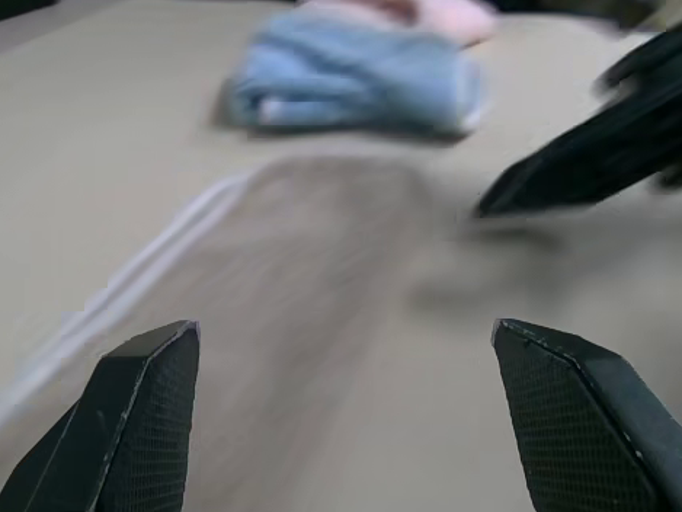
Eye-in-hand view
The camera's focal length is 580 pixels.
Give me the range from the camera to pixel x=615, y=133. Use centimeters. Approximately 20 centimeters.
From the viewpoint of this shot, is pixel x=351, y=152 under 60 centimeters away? Yes.
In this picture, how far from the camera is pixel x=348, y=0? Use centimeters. Approximately 53 centimeters.
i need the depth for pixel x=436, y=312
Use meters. Approximately 0.23 meters.
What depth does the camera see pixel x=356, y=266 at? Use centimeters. Approximately 25 centimeters.
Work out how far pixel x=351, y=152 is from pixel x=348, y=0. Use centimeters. Approximately 24 centimeters.
